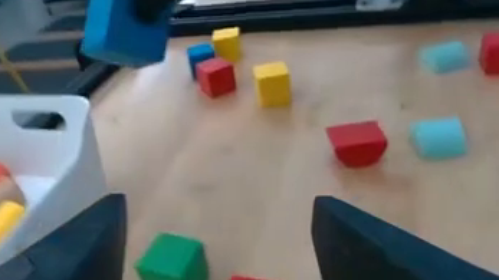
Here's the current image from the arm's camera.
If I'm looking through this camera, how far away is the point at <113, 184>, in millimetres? 382
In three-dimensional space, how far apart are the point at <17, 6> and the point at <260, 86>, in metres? 4.918
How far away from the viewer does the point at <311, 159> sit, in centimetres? 37.6
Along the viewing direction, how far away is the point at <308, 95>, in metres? 0.463
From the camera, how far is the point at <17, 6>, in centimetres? 452.3
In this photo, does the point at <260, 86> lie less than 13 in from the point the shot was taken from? no
